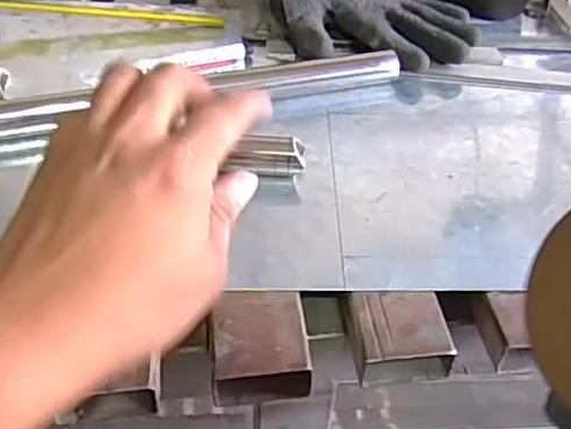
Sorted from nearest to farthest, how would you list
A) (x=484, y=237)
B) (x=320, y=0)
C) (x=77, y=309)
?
(x=77, y=309)
(x=484, y=237)
(x=320, y=0)

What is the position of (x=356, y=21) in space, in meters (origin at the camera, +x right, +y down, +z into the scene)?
(0.060, -0.164, 0.550)

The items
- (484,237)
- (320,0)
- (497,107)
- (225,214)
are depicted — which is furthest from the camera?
(320,0)

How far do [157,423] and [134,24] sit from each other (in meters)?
0.621

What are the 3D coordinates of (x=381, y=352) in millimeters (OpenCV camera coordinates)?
(50, 71, 335)

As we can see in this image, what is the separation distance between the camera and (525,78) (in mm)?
544

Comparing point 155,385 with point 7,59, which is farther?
point 7,59

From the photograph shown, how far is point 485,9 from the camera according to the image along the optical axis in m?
0.597

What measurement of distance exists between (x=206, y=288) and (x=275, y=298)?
6.5 centimetres

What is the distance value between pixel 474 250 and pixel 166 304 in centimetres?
19.8

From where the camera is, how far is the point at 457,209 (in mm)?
417

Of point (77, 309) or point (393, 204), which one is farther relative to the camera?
point (393, 204)

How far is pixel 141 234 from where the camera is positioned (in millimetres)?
269

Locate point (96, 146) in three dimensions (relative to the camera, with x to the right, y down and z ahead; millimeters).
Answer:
(-81, -29, 289)

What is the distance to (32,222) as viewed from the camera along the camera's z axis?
0.276m

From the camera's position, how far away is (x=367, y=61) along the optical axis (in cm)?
51.1

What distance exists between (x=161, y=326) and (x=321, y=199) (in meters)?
0.167

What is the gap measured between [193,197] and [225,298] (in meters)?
0.090

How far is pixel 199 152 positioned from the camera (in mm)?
290

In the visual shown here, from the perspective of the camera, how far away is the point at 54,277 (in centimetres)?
26.0

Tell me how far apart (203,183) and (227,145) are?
0.088ft

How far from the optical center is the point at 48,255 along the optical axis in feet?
0.868
